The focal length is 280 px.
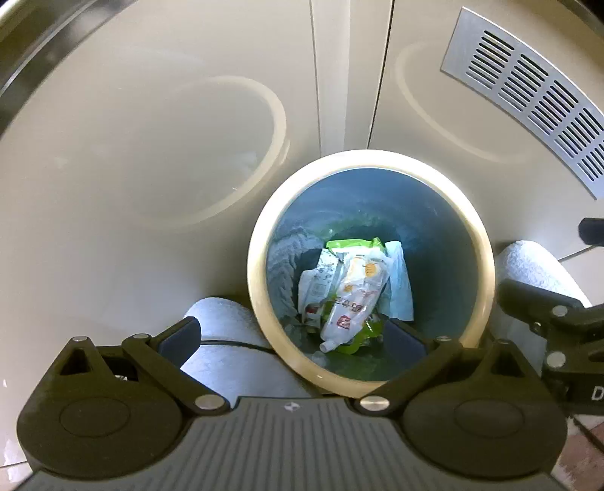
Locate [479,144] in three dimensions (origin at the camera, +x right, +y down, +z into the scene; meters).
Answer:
(0.229, -0.139, 0.282)

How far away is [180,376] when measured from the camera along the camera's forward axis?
2.74 inches

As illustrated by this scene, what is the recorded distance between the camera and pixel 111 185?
0.15 meters

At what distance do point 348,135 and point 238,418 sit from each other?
0.50 m

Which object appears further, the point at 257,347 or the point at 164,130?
the point at 257,347

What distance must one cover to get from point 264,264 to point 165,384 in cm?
22.5

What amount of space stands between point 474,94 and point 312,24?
18.4 cm

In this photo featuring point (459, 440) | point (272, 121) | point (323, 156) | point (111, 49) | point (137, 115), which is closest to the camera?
point (459, 440)

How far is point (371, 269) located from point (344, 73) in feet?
1.11

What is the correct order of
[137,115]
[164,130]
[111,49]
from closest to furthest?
1. [111,49]
2. [137,115]
3. [164,130]

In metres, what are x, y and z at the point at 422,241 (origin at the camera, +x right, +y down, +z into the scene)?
(0.227, -0.026, 0.474)

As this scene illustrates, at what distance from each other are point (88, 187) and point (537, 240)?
529 millimetres

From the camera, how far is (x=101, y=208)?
0.15m

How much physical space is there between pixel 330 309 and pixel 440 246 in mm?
236

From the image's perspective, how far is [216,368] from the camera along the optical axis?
237 mm

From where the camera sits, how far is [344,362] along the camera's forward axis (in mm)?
483

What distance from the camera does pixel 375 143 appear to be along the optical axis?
0.45 metres

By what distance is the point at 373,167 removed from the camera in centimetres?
32.6

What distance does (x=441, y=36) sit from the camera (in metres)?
0.19

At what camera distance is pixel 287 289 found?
56.2 cm

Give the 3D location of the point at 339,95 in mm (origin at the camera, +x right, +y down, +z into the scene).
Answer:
(60, -224, 351)

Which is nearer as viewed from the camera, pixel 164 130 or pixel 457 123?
pixel 164 130

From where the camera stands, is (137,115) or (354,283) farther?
(354,283)
